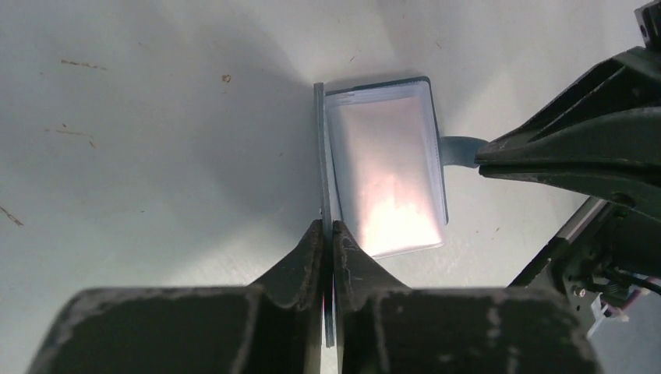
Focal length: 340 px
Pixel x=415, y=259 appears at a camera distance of 0.24 m.
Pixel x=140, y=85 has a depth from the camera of 0.15 m.
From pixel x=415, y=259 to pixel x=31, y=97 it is 0.22 m.
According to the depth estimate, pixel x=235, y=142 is 0.17 m from the camera.
